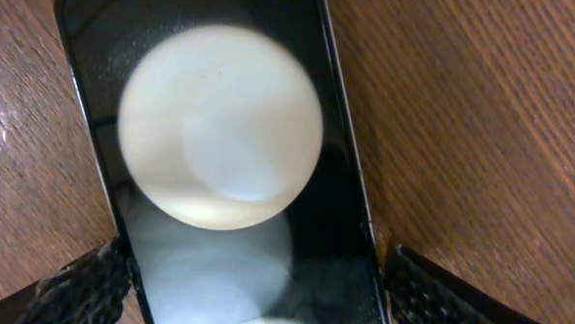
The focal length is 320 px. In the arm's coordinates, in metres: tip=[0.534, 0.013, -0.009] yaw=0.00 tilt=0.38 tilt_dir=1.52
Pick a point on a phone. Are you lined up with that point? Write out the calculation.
Phone: at (286, 270)
Spot straight below the gripper: (260, 261)
Gap right in the picture ~ 0.007 m
Gap up in the picture ~ 0.002 m
Picture right, in the arm's axes = (cos(yaw), sin(yaw)) = (cos(0.00), sin(0.00)) = (1.000, 0.000)
Picture up, in the arm's axes = (-sin(yaw), cos(yaw)) = (0.000, 1.000)
Move = gap right * picture right + gap up * picture up = 0.007 * (1.000, 0.000) + 0.002 * (0.000, 1.000) = (0.007, 0.002) m
Target = tip + move = (0.534, 0.013) + (0.007, 0.002) = (0.541, 0.015) m
Length of the move = sqrt(0.007**2 + 0.002**2) = 0.007 m
Lined up (within 0.02 m)? 0.007 < 0.02, so yes
